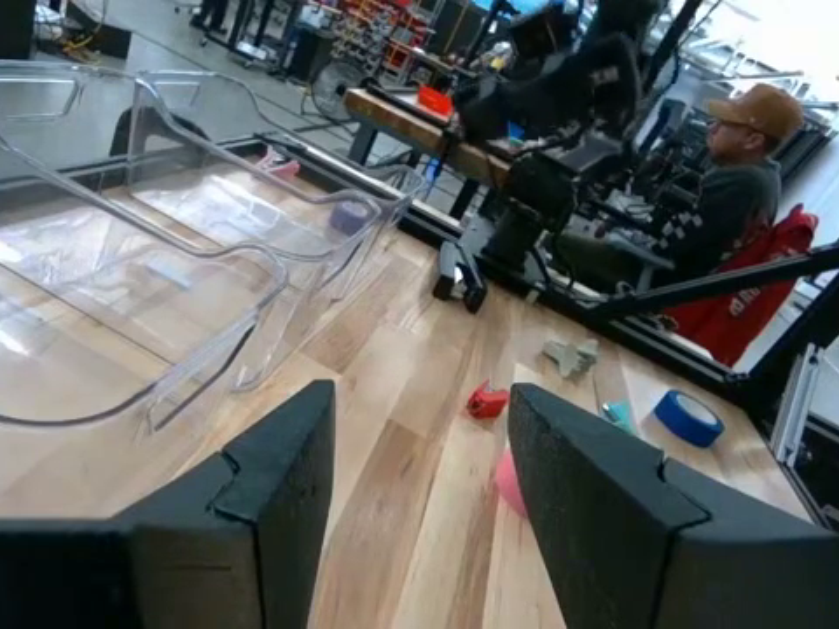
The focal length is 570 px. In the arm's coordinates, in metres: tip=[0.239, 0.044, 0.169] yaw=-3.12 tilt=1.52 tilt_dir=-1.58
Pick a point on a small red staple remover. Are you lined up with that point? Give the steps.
Small red staple remover: at (488, 400)
Going straight down, the gripper lands: below the image
Error right in the image ≈ 0.144 m
Error up in the image ≈ 0.294 m
Image right, in the arm's axes = (cos(yaw), sin(yaw)) = (cos(-3.12), sin(-3.12)) = (-1.000, -0.022)
Image up, in the arm's axes = (-sin(yaw), cos(yaw)) = (0.022, -1.000)
Move = error right × image right + error up × image up = 0.144 × (-1.000, -0.022) + 0.294 × (0.022, -1.000) = (-0.138, -0.297) m
Target = tip + move = (0.239, 0.044) + (-0.138, -0.297) = (0.101, -0.253) m
Length of the move = √((-0.138)² + (-0.297)²) = 0.327 m
Lined up (within 0.02 m)? 0.327 ≥ 0.02, so no
